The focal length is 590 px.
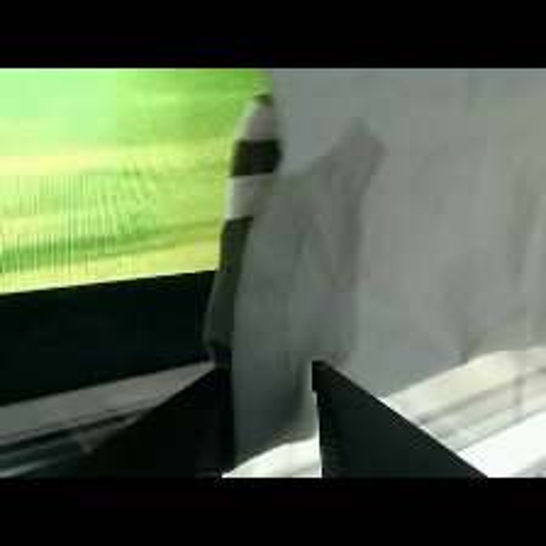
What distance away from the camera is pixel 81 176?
0.135 m

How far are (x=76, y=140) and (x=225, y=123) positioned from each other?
0.038 m

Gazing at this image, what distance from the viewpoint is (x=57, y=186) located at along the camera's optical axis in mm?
133

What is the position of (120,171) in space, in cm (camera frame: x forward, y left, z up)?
(13.9, 3.2, 2.6)

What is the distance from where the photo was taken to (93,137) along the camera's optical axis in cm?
13.3

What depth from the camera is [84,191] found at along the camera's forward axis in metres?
0.137

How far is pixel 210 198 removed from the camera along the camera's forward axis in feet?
0.514

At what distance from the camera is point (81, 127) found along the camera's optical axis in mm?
130

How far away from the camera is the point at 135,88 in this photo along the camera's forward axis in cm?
13.3

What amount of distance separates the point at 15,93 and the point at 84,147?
0.059 feet

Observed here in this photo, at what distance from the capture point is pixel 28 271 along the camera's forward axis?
137mm

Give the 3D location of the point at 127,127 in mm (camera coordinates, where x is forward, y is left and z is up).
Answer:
(136, 29, 36)

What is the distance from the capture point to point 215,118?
0.147 m

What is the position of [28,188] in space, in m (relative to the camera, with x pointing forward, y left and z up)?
(0.130, 0.050, 0.021)

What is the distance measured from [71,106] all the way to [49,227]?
0.028 meters

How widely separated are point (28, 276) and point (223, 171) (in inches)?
2.20

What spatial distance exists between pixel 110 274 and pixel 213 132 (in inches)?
1.75

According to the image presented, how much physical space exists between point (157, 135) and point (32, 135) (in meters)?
0.029
